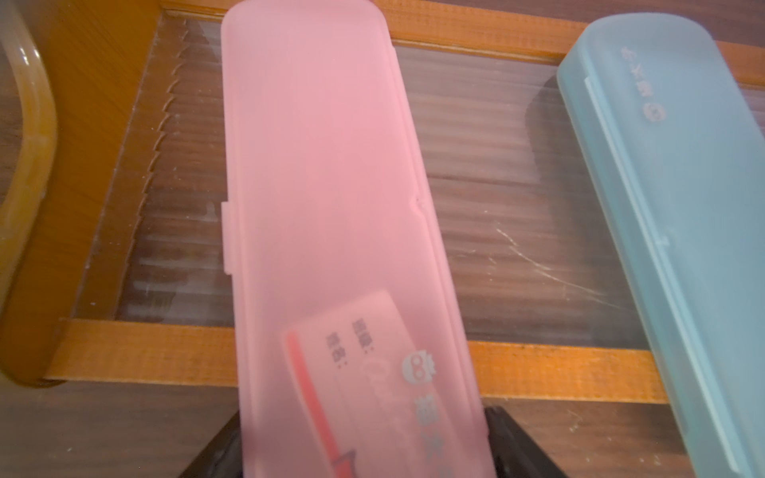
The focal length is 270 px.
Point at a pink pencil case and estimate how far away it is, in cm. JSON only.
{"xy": [312, 47], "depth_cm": 12.1}
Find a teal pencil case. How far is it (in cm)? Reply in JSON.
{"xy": [667, 130], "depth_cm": 12.2}
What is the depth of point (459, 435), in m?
0.08
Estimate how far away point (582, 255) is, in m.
0.14
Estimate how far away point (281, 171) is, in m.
0.10
